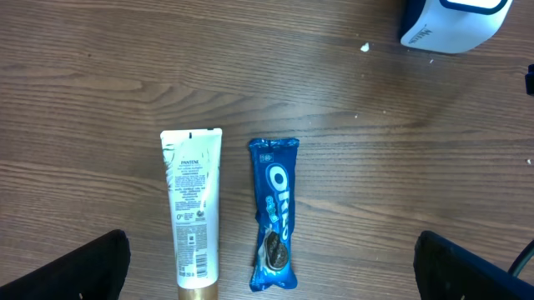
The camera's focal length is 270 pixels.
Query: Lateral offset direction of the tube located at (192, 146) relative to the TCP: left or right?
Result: The answer is left.
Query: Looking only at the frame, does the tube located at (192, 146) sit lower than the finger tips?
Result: No.
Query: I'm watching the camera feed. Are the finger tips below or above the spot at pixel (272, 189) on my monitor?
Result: In the image, the finger tips are below the spot at pixel (272, 189).
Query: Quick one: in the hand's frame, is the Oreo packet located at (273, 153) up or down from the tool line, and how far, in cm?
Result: It's 7.5 cm down in the gripper's frame.
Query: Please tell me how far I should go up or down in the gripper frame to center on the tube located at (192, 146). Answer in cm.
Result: It's 7.1 cm down in the gripper's frame.
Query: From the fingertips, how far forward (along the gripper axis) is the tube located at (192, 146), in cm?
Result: Looks like 23.5 cm.
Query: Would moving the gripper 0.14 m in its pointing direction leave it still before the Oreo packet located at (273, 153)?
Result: Yes
